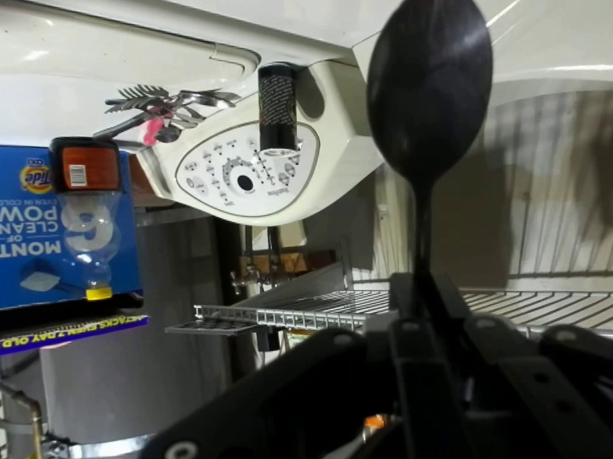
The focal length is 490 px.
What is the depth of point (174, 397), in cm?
125.3
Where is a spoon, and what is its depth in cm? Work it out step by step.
Pixel: (429, 90)
Opposite edges: (373, 138), (475, 138)
Apparent size = 475 - 373 = 102 px
Physical size ≈ 3.2 cm
Depth = focal length * physical size / apparent size = 490 * 3.2 / 102 = 15.4 cm
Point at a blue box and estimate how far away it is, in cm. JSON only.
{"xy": [19, 232], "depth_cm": 73.4}
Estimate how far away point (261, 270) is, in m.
1.190
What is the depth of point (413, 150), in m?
0.155
